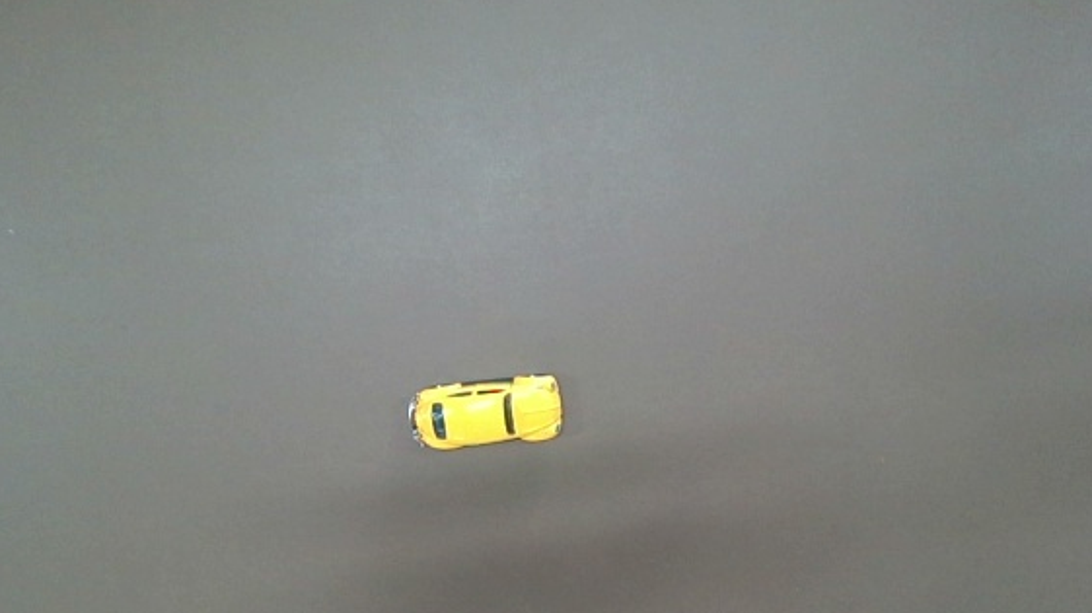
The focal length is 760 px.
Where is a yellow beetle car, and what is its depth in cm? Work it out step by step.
Position in the image: (483, 411)
Edge pixels: (410, 421), (561, 405)
Size in pixels = sqrt((561 - 410)^2 + (421 - 405)^2) = 152 px
Real size ≈ 10.7 cm
Depth = focal length * real size / size in pixels = 760 * 10.7 / 152 = 53.5 cm
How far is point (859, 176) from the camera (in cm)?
53.3
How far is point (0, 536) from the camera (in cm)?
56.1
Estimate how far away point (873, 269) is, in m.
0.545
